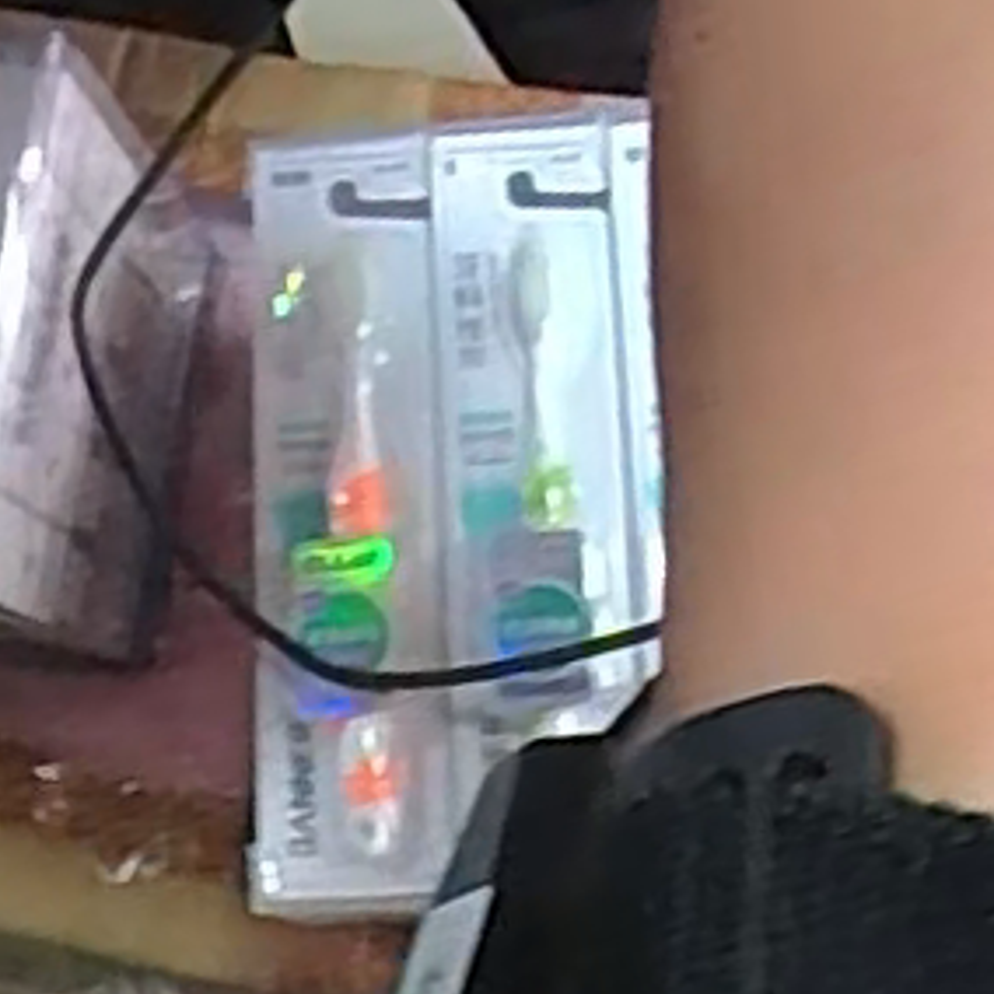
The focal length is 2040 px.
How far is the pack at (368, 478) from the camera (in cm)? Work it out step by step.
Endpoints: (353, 136), (353, 918)
True span ≈ 23.9 cm
Apparent span = 918 − 136 = 782 px
Depth = focal length × true span ÷ apparent span = 2040 × 23.9 ÷ 782 = 62.3 cm
